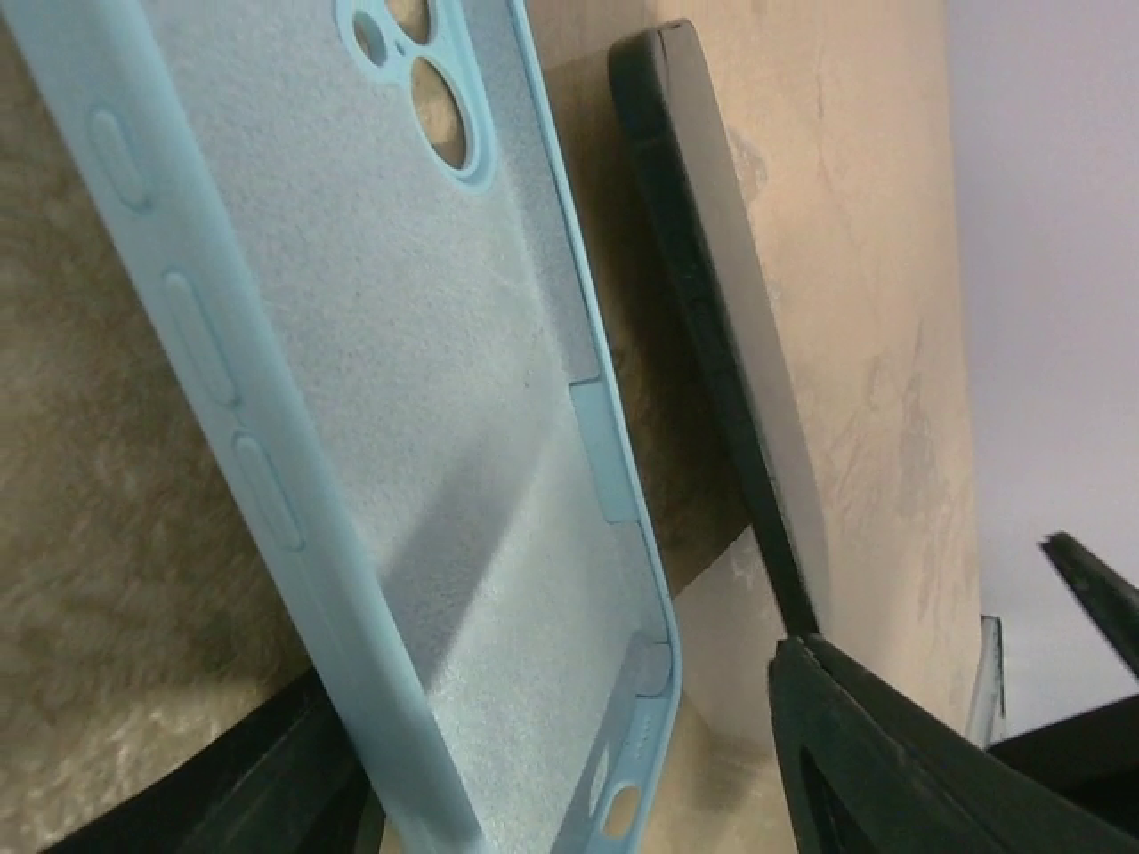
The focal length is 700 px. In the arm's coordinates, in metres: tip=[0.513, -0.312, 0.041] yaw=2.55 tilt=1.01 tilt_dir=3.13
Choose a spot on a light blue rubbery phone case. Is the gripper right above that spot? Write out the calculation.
Light blue rubbery phone case: at (374, 312)
Where the gripper would land: (507, 658)
Gap right in the picture: about -0.022 m
Gap up in the picture: about 0.049 m
Picture right, in the arm's axes = (cos(yaw), sin(yaw)) = (cos(2.55), sin(2.55)) = (-0.830, 0.558)
Picture up, in the arm's axes = (-sin(yaw), cos(yaw)) = (-0.558, -0.830)
Move = gap right * picture right + gap up * picture up = -0.022 * (-0.830, 0.558) + 0.049 * (-0.558, -0.830) = (-0.009, -0.053) m
New position = tip + move = (0.513, -0.312) + (-0.009, -0.053) = (0.504, -0.365) m
Distance to move = sqrt((-0.009)^2 + (-0.053)^2) = 0.054 m
Lined up (within 0.02 m)? 0.054 >= 0.02, so no
